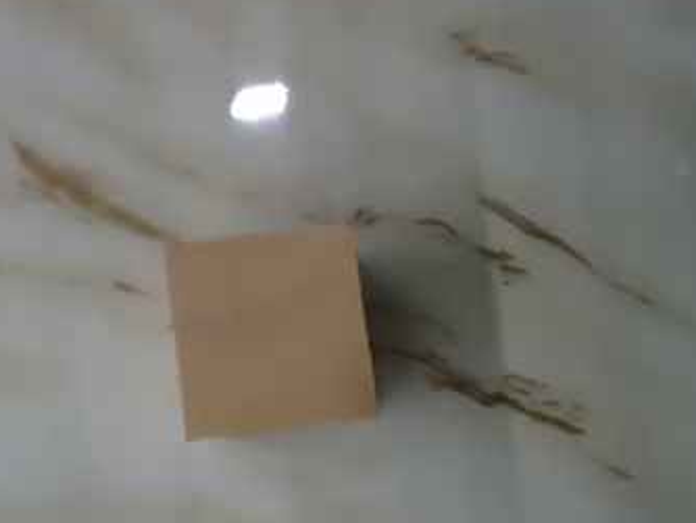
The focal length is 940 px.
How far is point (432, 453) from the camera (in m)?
0.330
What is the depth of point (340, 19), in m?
0.344
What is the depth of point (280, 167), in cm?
33.9
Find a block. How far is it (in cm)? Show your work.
Position in the image: (263, 288)
Opposite edges: (260, 236), (282, 429)
Size in the image = √((282 - 260)² + (429 - 236)²) = 194 px
Real size ≈ 5.7 cm
Distance from the camera = focal length · real size / size in the image = 940 · 5.7 / 194 = 27.6 cm
